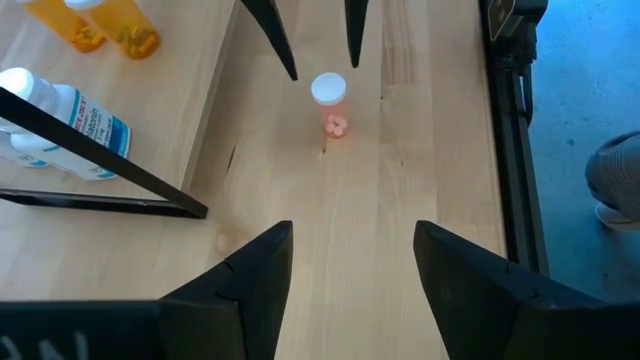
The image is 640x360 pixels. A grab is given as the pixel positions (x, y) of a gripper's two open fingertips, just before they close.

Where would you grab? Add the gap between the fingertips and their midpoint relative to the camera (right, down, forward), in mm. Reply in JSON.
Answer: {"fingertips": [[305, 115], [360, 103]], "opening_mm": 47, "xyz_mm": [9, -62, 273]}

